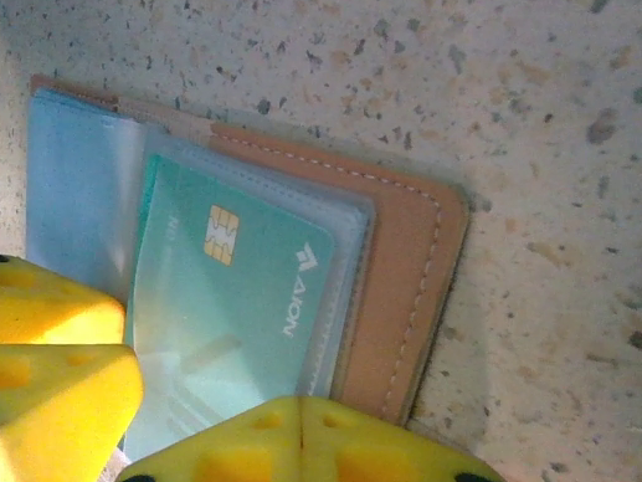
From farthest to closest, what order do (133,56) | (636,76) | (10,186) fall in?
(10,186) > (133,56) > (636,76)

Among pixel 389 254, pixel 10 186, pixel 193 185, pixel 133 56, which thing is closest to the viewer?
pixel 389 254

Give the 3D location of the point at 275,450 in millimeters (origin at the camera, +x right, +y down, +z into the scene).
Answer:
(-7, 30, 69)

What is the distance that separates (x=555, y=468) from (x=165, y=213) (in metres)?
0.093

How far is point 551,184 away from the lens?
6.9 cm

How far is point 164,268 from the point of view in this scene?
117 mm

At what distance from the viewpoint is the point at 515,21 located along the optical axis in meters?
0.070

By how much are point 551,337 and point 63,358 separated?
0.090m

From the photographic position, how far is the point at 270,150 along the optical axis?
10.0cm

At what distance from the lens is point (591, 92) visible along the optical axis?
6.5 centimetres

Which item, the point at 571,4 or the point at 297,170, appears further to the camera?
the point at 297,170

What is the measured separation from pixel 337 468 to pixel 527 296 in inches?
1.44

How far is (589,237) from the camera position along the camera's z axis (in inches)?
2.62

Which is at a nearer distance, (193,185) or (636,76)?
(636,76)

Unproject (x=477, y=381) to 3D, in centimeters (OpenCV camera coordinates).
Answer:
(2.5, 2.2, 7.8)

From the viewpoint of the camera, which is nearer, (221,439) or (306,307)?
(221,439)

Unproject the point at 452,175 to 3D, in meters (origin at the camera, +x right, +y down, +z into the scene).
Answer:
(0.021, -0.010, 0.078)

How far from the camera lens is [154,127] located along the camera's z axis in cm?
12.4

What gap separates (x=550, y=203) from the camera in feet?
0.227

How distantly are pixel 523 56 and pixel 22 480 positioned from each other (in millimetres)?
104

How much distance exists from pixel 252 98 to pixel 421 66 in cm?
4.0

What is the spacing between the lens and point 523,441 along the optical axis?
74 millimetres

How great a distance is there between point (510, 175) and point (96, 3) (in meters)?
0.133
